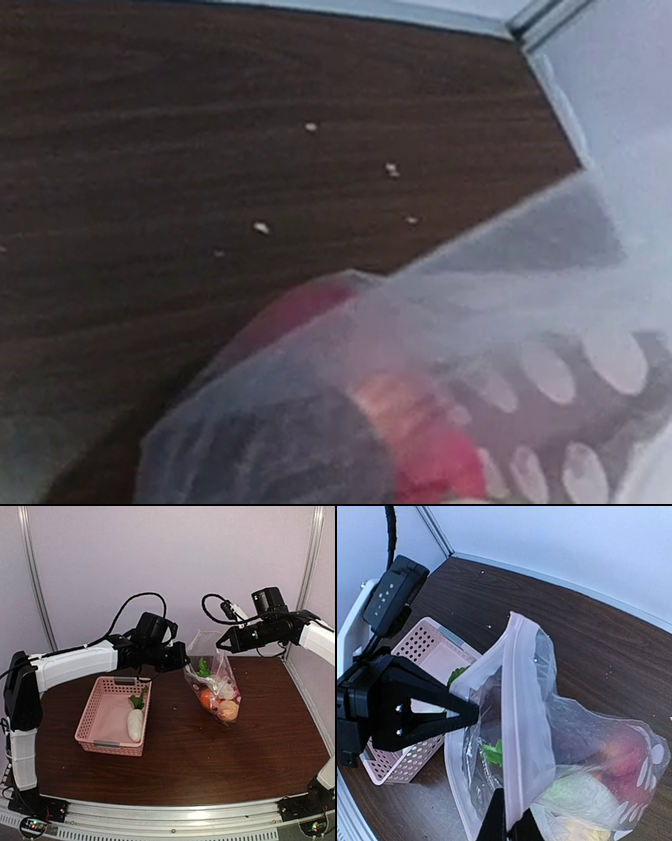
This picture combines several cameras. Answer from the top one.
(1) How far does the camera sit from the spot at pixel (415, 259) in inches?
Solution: The spot at pixel (415, 259) appears at a camera distance of 17.7 inches.
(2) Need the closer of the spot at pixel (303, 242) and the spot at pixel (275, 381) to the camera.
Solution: Looking at the spot at pixel (303, 242) and the spot at pixel (275, 381), what sits nearer the lens is the spot at pixel (275, 381).
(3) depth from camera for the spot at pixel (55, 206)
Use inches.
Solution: The spot at pixel (55, 206) appears at a camera distance of 13.4 inches.
